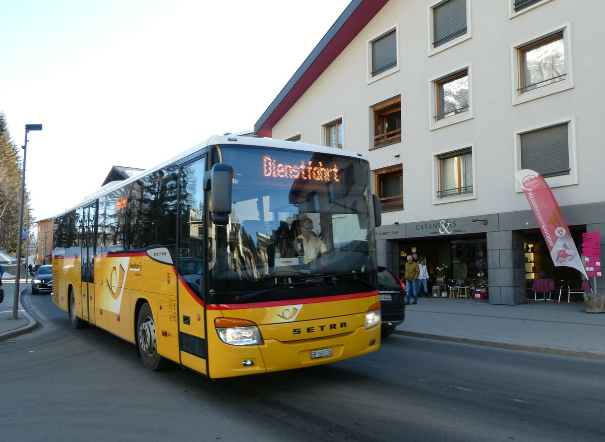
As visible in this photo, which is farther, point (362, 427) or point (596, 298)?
point (596, 298)

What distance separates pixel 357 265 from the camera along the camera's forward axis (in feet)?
20.8

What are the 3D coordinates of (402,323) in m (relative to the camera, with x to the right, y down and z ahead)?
(2.42, 2.49, 12.77)

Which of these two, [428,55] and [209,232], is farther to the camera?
[428,55]

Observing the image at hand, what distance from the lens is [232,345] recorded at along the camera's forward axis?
18.1 feet

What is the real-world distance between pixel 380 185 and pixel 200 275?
18941 millimetres

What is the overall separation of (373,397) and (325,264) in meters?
1.60

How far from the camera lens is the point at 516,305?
1733cm

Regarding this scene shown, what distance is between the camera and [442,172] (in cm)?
2059

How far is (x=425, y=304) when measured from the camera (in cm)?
1839

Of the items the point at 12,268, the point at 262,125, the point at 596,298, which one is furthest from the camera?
the point at 12,268

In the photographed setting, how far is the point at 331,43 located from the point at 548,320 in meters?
16.7

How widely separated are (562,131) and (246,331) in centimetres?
1448

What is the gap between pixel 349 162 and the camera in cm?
669

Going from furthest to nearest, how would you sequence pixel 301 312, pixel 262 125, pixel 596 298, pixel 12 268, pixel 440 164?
pixel 12 268 > pixel 262 125 > pixel 440 164 > pixel 596 298 > pixel 301 312

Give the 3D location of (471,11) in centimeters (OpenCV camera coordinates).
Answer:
(616, -764, 1922)

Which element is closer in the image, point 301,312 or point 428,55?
point 301,312

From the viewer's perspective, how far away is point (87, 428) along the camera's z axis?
507 cm

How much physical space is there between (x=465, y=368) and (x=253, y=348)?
3741 millimetres

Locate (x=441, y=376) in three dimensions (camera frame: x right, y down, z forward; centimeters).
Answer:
(188, 210, 715)

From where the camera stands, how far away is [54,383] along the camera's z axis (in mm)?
7016

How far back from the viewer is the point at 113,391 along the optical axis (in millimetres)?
6438

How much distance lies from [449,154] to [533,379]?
1422 cm
